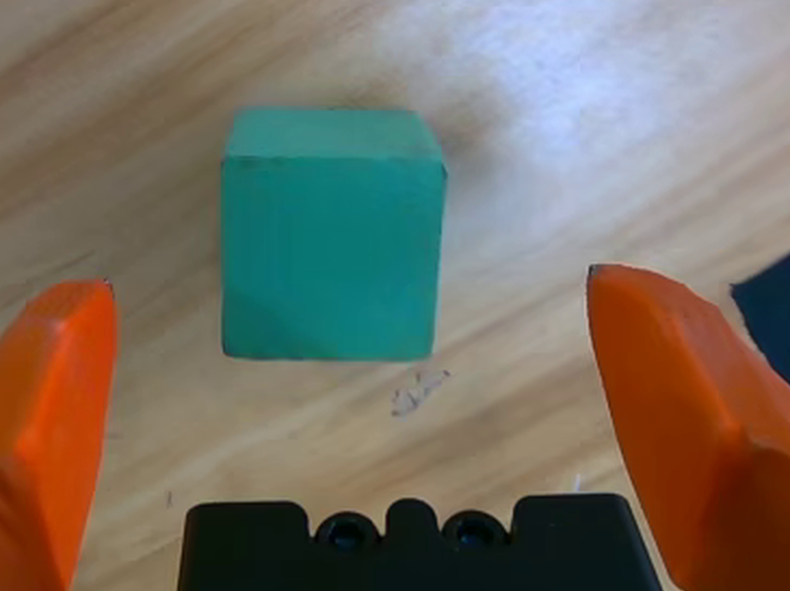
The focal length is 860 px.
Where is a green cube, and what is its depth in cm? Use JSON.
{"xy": [330, 234], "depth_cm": 15.4}
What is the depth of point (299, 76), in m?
0.18
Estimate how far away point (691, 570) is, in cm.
10.6
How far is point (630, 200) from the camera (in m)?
0.19
